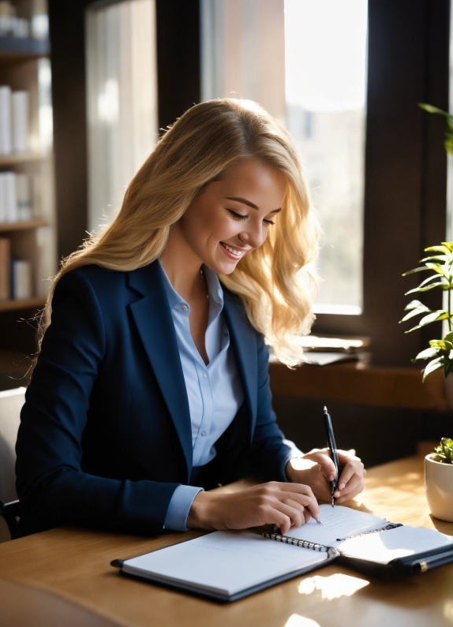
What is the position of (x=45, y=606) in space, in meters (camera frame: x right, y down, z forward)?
(-0.26, 0.42, 1.12)

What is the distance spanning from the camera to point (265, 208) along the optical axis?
1810 millimetres

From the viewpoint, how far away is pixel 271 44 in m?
2.94

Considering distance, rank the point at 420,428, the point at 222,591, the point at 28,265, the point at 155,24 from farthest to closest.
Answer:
the point at 28,265 > the point at 155,24 > the point at 420,428 > the point at 222,591

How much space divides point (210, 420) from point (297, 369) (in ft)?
2.22

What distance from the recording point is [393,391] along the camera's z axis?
7.68ft

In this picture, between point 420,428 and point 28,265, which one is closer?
point 420,428

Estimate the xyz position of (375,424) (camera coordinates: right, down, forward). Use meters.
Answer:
(0.48, 0.36, 2.53)

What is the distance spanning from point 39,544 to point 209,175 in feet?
2.86

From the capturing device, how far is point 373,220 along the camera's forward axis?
2.54 metres

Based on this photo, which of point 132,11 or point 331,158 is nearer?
point 331,158

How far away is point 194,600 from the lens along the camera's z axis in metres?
1.11

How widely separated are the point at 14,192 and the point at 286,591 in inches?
120

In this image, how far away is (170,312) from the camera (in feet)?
5.84

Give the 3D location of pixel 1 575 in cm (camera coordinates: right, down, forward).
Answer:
(-35, 41, 122)

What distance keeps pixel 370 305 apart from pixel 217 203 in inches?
38.7

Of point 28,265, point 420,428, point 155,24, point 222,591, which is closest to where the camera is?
point 222,591

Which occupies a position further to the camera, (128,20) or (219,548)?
(128,20)

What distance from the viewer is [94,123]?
3.69 m

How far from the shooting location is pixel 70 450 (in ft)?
5.03

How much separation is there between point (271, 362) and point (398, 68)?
1.03 meters

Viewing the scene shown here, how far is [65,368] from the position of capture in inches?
62.0

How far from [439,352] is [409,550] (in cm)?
75
